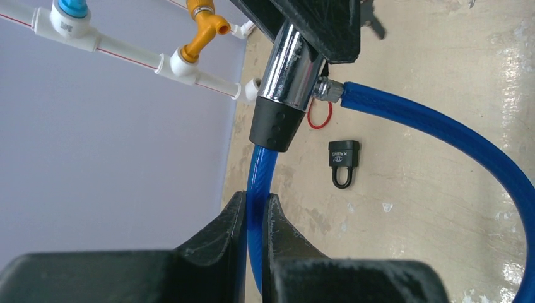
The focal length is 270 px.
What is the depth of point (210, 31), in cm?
38.0
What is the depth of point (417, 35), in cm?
45.0
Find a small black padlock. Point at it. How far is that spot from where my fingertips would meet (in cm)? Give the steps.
Where the fingertips would meet: pixel (257, 198), depth ≈ 14.8 cm
Small black padlock: pixel (344, 149), depth ≈ 49.1 cm
Ahead = object depth - fingertip depth = 49.1 - 14.8 = 34.3 cm
Right of the fingertips ≈ 14.0 cm
Down from the fingertips ≈ -3.1 cm
Distance = √(ahead² + right² + down²) = √(34.3² + 14.0² + (-3.1)²) = 37.2 cm
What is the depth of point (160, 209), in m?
0.75
